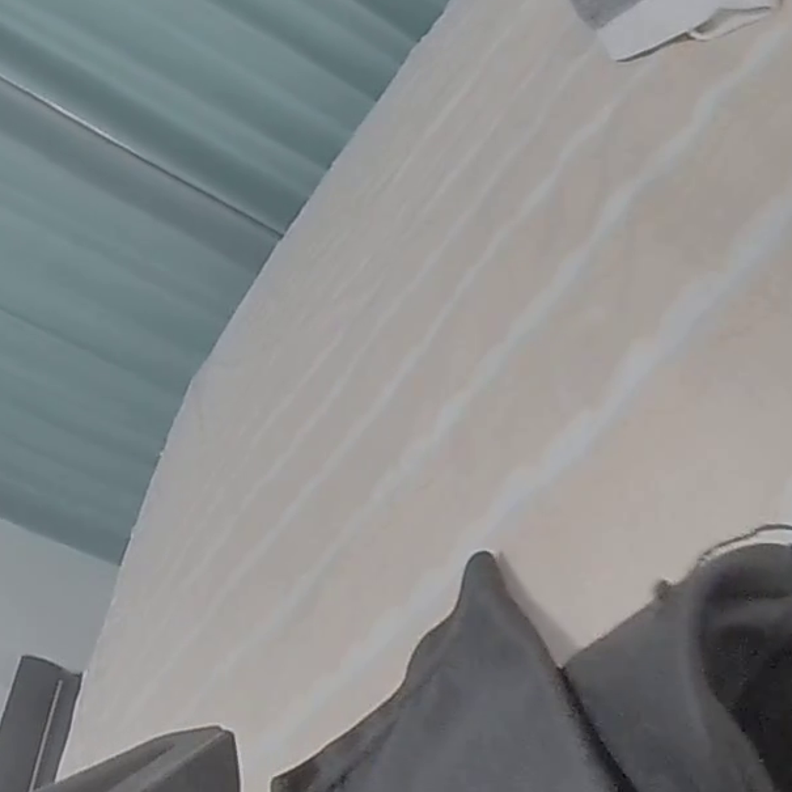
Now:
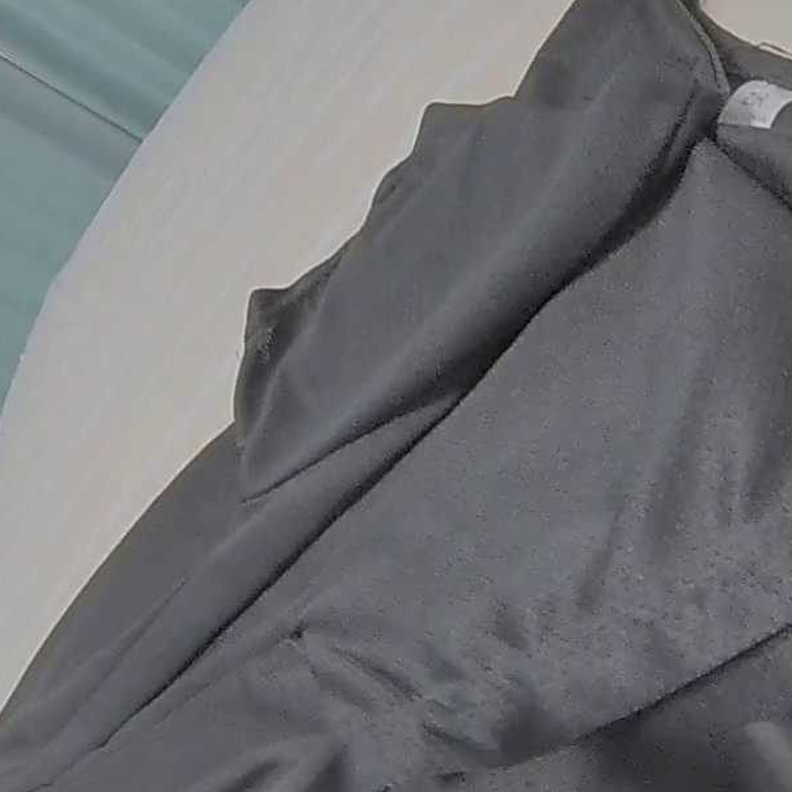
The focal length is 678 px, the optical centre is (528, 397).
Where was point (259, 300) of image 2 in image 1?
[291, 759]
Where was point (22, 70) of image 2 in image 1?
[156, 163]
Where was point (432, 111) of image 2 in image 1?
[480, 561]
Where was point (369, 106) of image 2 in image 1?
[433, 435]
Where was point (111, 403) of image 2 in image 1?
[202, 637]
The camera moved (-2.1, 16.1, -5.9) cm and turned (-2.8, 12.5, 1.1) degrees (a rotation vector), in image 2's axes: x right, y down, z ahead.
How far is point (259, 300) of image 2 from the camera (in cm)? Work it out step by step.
Match in image 1: (291, 759)
Lens distortion: too large to triangulate
Depth ~ 26.1 cm
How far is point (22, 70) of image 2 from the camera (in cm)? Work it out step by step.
Match in image 1: (156, 163)
Lens distortion: too large to triangulate
Depth ~ 129.5 cm
